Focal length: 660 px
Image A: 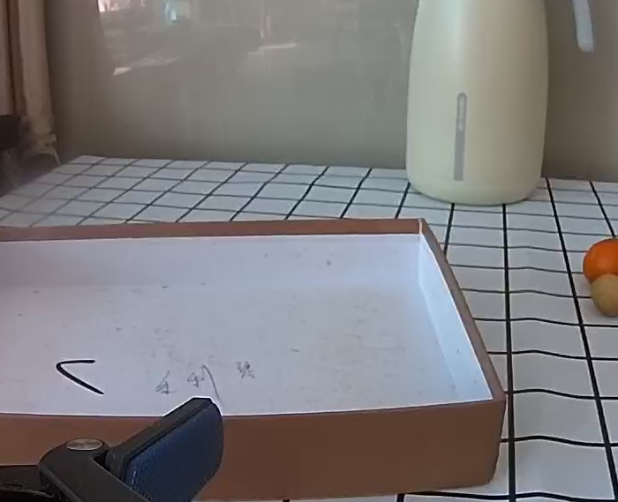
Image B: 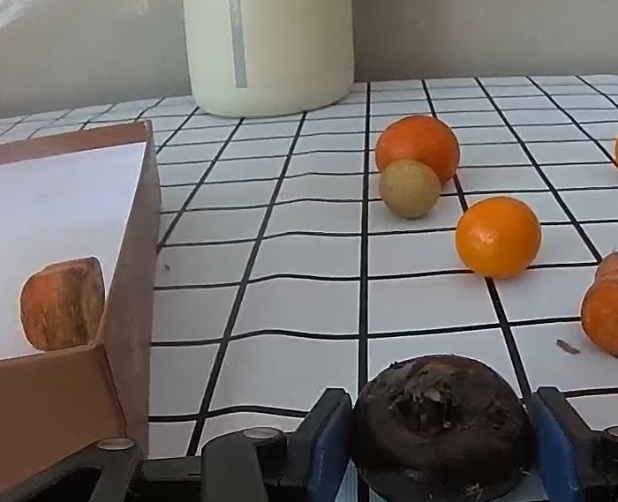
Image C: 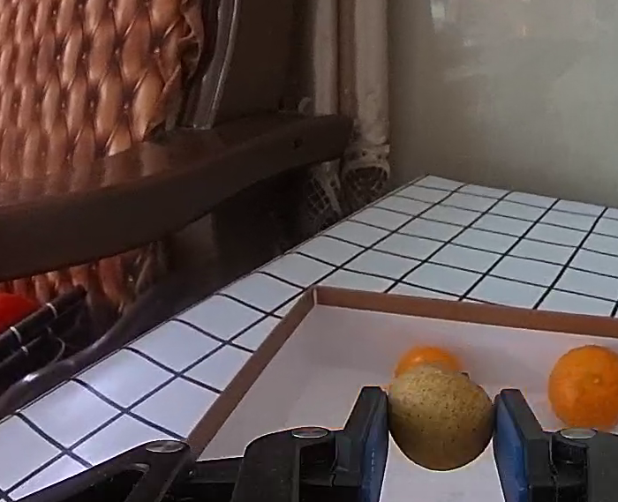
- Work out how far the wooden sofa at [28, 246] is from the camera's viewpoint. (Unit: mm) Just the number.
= 377
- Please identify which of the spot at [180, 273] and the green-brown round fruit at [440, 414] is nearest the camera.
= green-brown round fruit at [440, 414]
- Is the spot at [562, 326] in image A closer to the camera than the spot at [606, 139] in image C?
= yes
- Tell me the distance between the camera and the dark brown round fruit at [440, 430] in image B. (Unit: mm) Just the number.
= 124
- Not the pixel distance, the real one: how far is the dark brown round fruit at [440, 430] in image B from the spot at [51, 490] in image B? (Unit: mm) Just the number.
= 74
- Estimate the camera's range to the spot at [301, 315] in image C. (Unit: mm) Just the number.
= 318
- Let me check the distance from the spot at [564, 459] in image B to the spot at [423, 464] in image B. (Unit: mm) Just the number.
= 31
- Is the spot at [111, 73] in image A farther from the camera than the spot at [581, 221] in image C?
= yes
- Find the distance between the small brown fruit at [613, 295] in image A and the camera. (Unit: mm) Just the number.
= 383
